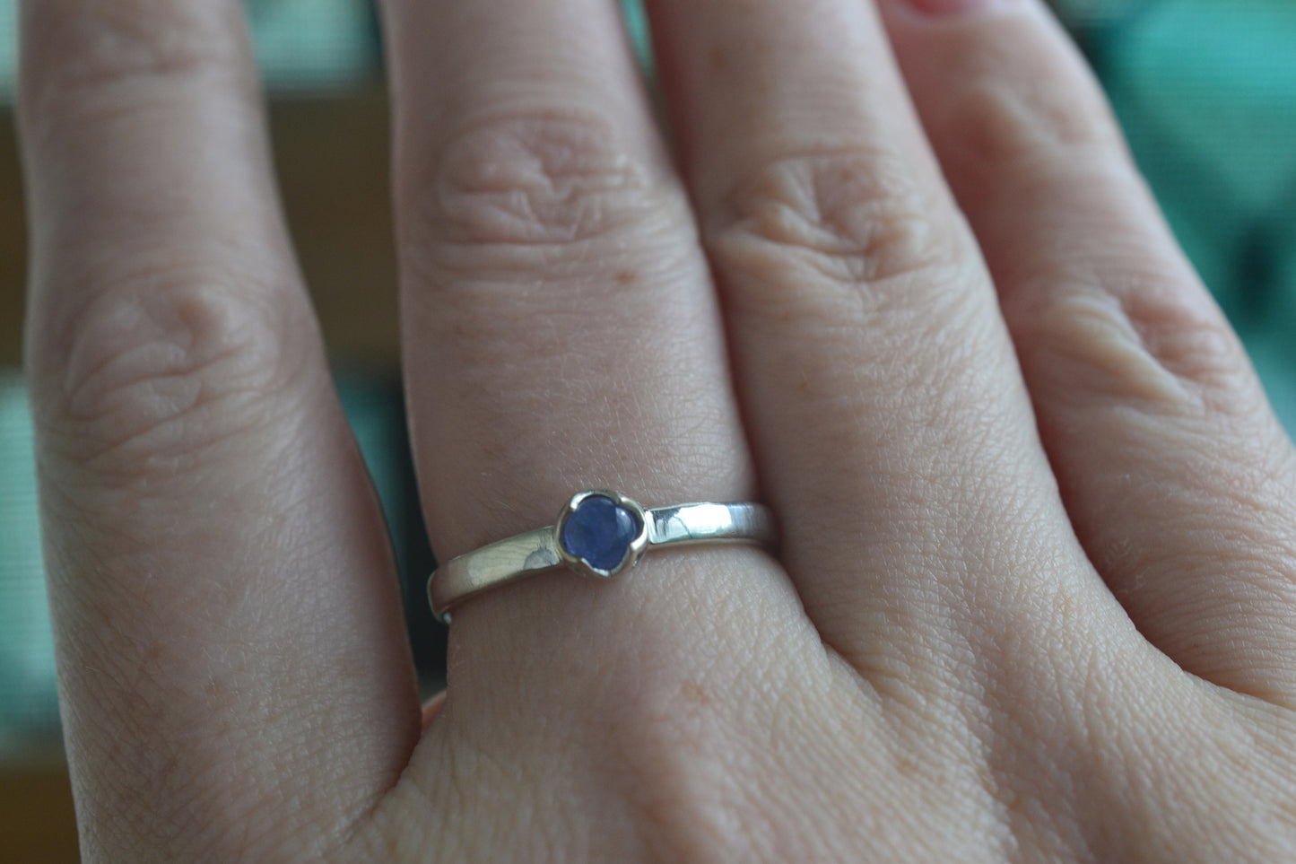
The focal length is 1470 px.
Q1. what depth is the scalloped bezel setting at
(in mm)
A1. roughly 80 millimetres

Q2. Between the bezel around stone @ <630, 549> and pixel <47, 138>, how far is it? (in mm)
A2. roughly 50 millimetres

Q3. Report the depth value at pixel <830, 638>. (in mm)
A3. roughly 84 millimetres

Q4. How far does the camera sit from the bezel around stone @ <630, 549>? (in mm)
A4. roughly 80 millimetres

